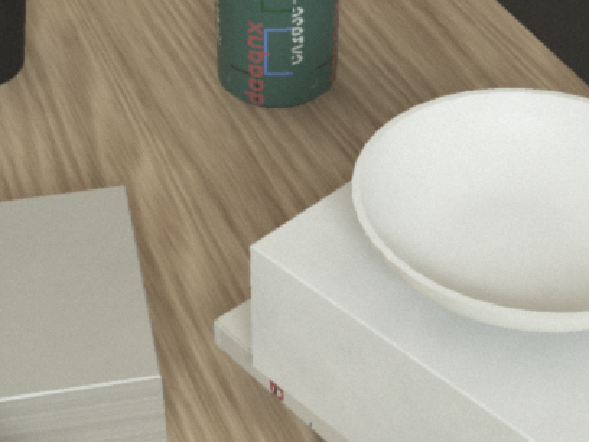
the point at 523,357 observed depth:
17.4 in
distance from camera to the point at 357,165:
18.6 in
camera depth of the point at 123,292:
21.6 in
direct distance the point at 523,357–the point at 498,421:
1.2 in
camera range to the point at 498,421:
16.7 in
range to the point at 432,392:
17.4 in
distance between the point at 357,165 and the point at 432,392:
3.5 in
